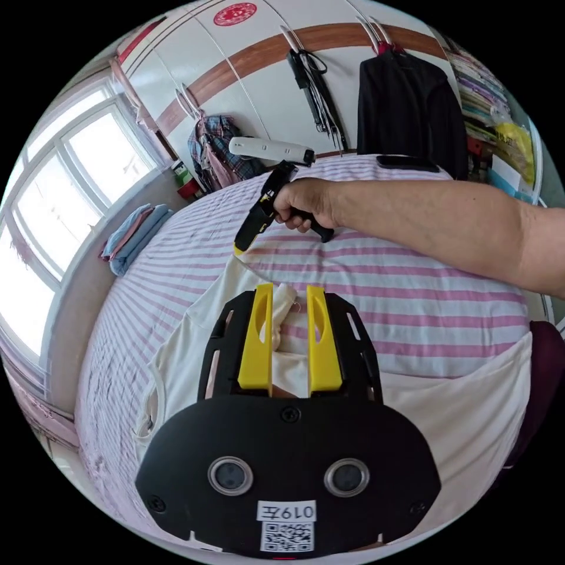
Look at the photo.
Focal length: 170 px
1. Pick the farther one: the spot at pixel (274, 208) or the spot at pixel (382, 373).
spot at pixel (274, 208)
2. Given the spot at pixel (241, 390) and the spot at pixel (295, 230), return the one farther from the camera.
spot at pixel (295, 230)
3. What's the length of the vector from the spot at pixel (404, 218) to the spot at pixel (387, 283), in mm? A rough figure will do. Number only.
84
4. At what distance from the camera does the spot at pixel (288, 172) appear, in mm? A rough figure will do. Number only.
202
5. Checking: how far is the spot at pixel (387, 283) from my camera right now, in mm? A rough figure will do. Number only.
191
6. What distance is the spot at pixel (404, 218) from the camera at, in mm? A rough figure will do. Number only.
145
